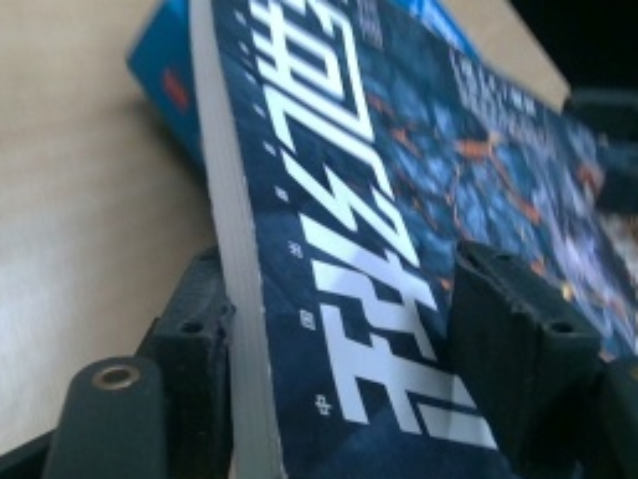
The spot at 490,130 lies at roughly 21.4 centimeters from the camera.
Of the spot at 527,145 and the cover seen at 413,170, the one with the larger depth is the spot at 527,145.
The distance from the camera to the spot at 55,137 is 15.8 centimeters.
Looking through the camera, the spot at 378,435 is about 8.5 centimeters away.
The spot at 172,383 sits 7.0 centimeters from the camera.
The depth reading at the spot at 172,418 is 7.0 centimeters.
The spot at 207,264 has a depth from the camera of 9.7 centimeters.
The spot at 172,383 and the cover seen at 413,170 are 11.0 centimeters apart.
